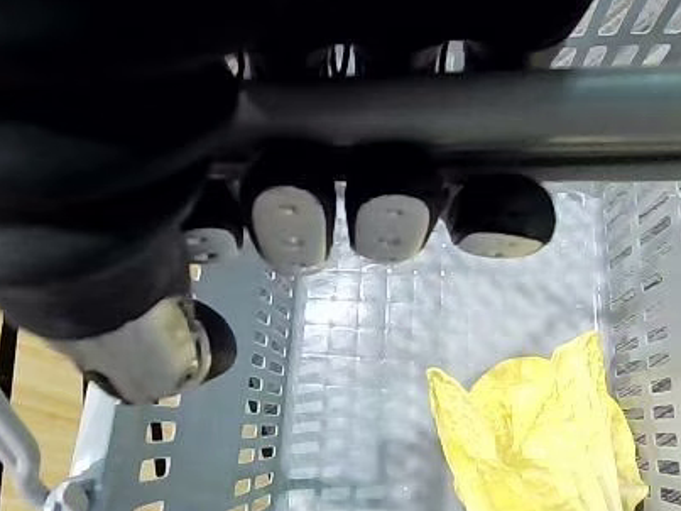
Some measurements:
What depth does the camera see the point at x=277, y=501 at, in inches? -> 12.3
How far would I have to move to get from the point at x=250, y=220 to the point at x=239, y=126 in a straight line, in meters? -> 0.016
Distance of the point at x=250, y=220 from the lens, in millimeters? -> 90
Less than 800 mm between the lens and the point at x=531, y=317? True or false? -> true
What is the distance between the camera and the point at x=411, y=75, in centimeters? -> 8.4
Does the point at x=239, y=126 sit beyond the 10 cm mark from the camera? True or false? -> false
